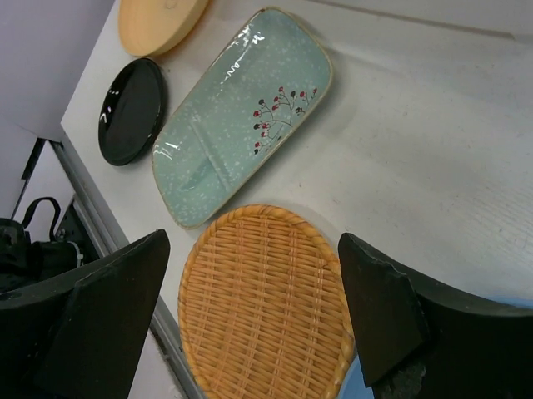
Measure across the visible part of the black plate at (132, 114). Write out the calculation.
True size: about 14.6 cm
Edge pixels: (117, 165), (148, 59)
Size in the image = sqrt((148 - 117)^2 + (165 - 59)^2) = 110 px
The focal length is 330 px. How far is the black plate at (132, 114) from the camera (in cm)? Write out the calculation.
Distance from the camera = focal length * true size / size in the image = 330 * 14.6 / 110 = 43.8 cm
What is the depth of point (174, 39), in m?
0.39
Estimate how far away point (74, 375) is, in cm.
7.8
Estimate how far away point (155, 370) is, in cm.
35.4
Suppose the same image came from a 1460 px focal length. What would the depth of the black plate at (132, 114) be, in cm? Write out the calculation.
Distance from the camera = focal length * true size / size in the image = 1460 * 14.6 / 110 = 193.8 cm
